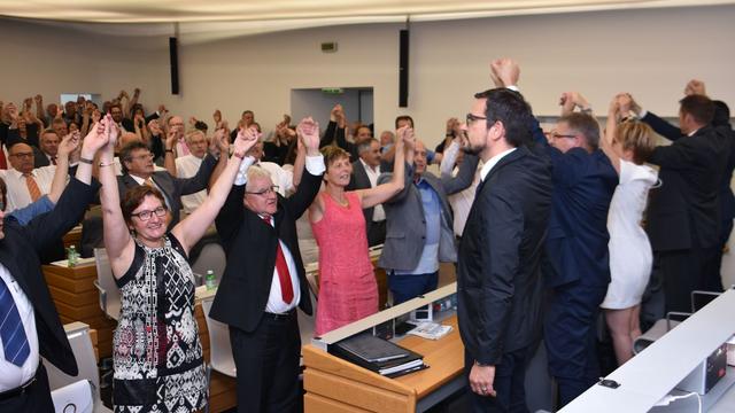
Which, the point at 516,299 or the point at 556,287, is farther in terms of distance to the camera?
the point at 556,287

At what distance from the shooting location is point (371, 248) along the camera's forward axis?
16.9 feet

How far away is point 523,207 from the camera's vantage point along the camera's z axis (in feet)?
7.55

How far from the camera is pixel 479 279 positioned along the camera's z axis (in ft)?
7.69

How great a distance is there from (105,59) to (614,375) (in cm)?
1244

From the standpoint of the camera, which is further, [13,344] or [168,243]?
[168,243]

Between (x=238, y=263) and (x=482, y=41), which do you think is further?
(x=482, y=41)

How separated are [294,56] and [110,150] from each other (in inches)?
336

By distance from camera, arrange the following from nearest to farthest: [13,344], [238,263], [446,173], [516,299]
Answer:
[13,344] < [516,299] < [238,263] < [446,173]

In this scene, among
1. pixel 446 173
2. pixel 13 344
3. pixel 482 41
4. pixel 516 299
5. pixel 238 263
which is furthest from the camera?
pixel 482 41

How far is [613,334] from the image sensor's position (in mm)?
3795

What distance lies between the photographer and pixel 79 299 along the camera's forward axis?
4.49 m

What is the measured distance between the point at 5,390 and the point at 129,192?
33.9 inches

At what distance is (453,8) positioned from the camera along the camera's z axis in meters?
7.91

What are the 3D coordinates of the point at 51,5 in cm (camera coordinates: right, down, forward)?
(-399, -254, 825)

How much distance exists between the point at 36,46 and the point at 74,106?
1.86m

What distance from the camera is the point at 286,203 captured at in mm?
3207

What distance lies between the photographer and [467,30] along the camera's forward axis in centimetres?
885

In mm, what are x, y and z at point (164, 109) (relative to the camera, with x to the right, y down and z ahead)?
(-3611, -1729, 11648)

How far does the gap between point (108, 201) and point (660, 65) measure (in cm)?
682

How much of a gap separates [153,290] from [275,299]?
676 mm

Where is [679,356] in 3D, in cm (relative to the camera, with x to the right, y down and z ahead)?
(102, 49, 213)

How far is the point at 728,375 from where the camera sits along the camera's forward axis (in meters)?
2.33
